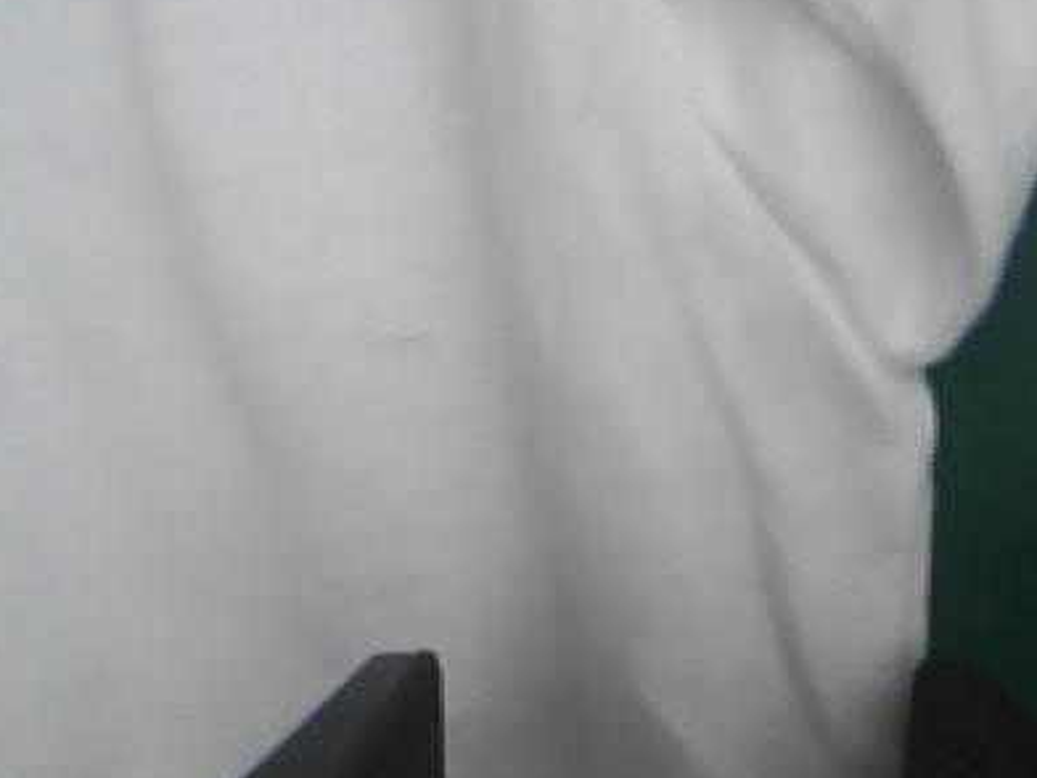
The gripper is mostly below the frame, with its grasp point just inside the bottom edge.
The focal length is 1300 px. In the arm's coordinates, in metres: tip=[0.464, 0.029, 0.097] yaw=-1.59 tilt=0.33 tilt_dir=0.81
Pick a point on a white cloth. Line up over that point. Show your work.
White cloth: at (363, 242)
Where the gripper would land: (699, 707)
Offset right in the image ≈ -0.037 m
Offset up in the image ≈ 0.046 m
Image right, in the arm's axes = (cos(yaw), sin(yaw)) = (cos(-1.59), sin(-1.59)) = (-0.019, -1.000)
Image up, in the arm's axes = (-sin(yaw), cos(yaw)) = (1.000, -0.019)
Move = offset right · image right + offset up · image up = -0.037 · (-0.019, -1.000) + 0.046 · (1.000, -0.019) = (0.047, 0.036) m
Goal = tip + move = (0.464, 0.029) + (0.047, 0.036) = (0.511, 0.065) m
Distance to move = √(0.047² + 0.036²) = 0.059 m
Already lined up (within 0.02 m)? 0.059 ≥ 0.02, so no
